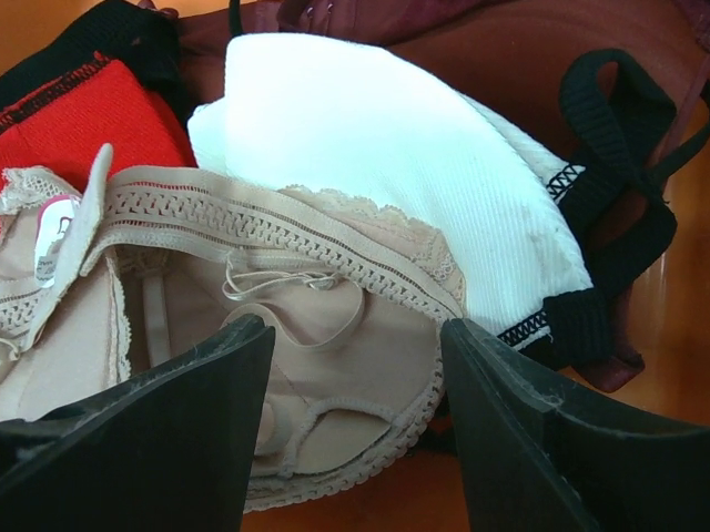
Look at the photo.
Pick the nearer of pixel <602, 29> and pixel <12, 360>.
Pixel <602, 29>
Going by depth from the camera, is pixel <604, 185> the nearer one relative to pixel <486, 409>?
Nope
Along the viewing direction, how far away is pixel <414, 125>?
Approximately 0.143 m
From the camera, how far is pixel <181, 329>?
Approximately 0.182 m
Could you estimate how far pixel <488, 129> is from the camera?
Approximately 0.135 m
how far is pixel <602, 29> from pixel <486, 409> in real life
Approximately 0.119 m
